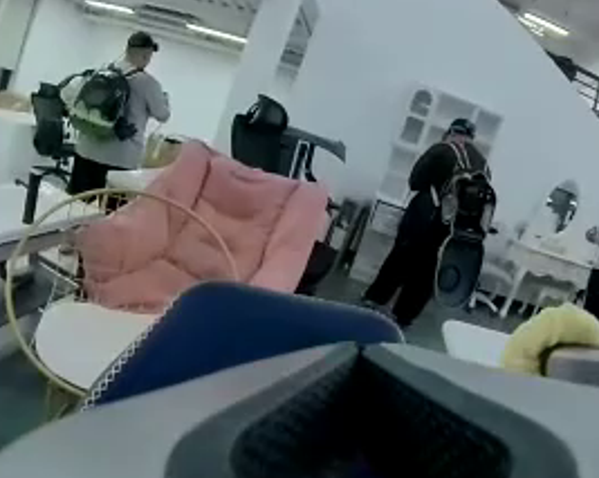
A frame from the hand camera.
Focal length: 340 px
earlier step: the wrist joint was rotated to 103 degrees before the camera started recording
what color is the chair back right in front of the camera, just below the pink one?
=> it's dark blue with light stitching along the edge.
Compute the depth of the pink-cushioned chair at [198, 236] in camera coordinates. (Unit: meters)
=> Roughly 1.34 m from the viewpoint.
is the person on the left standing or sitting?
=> standing up
Could you estimate how much farther the point at [126, 115] is from the camera than the point at [348, 324]? (Unit: meters)
=> 1.71 m, approximately.
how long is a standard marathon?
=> a marathon is about 42.2 kilometers, or 26.2 miles.
Of the point at [303, 164] and the point at [402, 138], which one is farther from the camera?
=> That would be the point at [402, 138].
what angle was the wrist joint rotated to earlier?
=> it was rotated to 103 degrees.
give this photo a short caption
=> people among chairs in a bright room
What's the z-distance of the point at [521, 281] from the camera? (Unit: meters)
=> Approximately 3.05 m.
